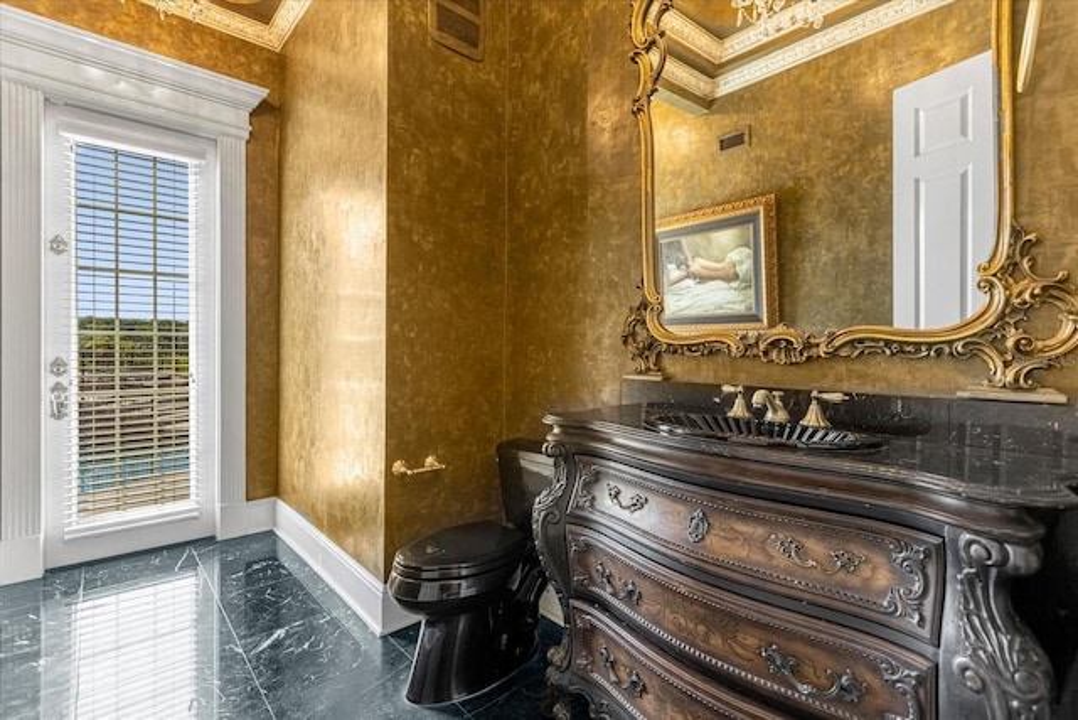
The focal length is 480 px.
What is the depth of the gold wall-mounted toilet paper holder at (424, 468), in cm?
211.9
